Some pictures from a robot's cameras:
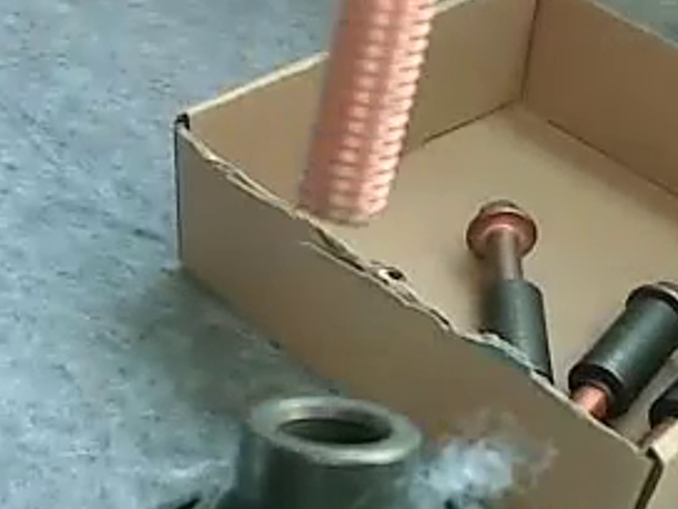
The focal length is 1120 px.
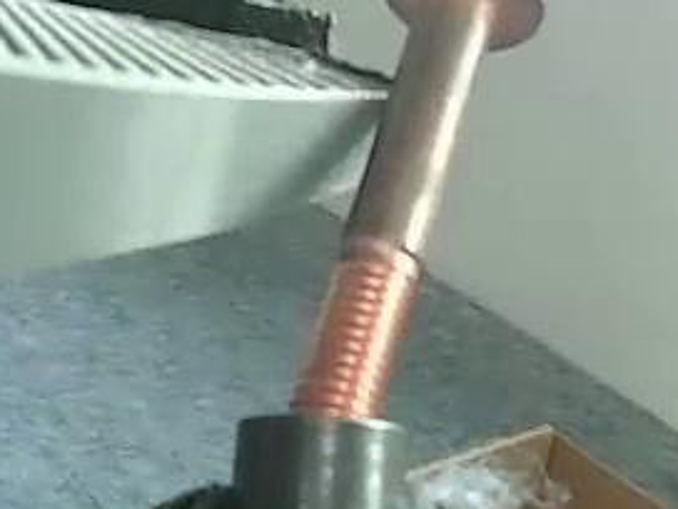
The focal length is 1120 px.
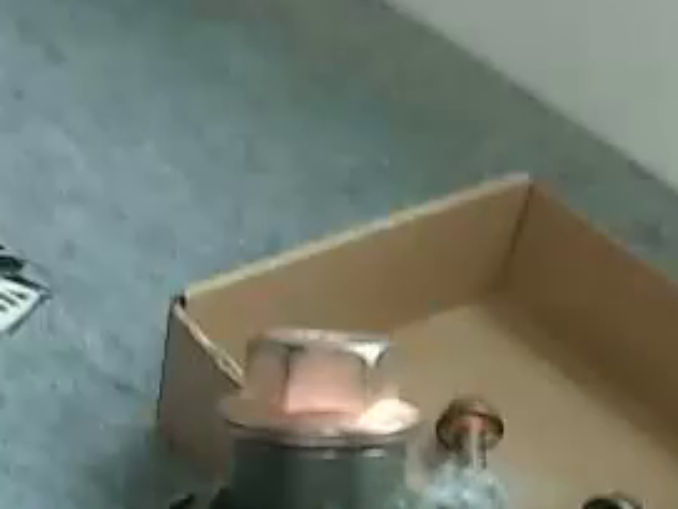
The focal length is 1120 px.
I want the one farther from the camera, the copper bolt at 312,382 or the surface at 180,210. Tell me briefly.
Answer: That's the surface at 180,210.
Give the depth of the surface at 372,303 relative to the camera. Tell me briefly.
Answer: Depth: 14.6 inches.
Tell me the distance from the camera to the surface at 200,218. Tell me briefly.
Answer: Estimated at 16.9 inches.
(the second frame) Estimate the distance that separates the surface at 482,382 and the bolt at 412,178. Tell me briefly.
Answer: 17.8 inches or so.
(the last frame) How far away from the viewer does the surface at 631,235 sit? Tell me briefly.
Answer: That's 19.0 inches.
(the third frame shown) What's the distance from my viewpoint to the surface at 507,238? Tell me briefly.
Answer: It's about 16.0 inches away.
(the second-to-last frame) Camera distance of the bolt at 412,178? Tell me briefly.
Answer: I'd estimate 5.2 inches.
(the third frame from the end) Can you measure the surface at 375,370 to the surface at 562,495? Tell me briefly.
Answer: 2.2 inches
